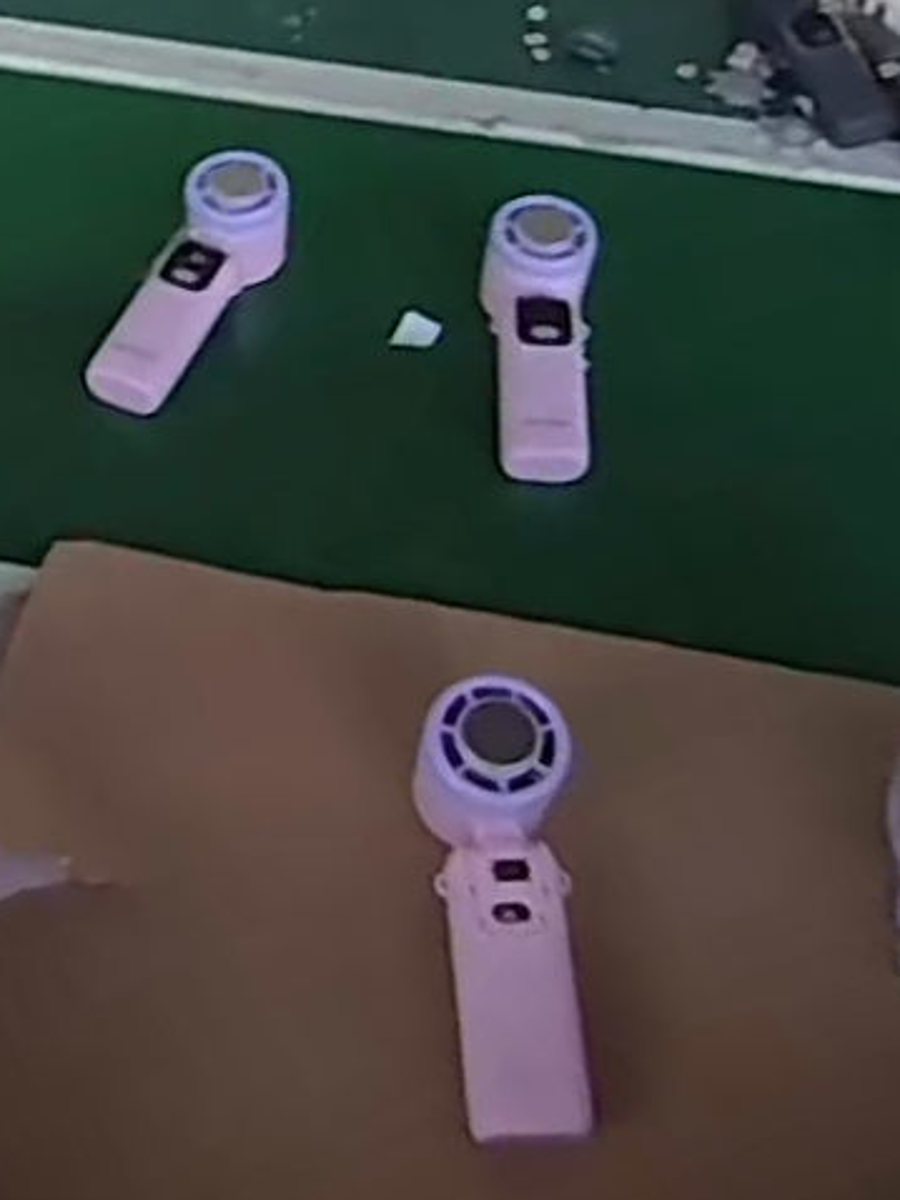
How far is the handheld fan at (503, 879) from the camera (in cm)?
57.3
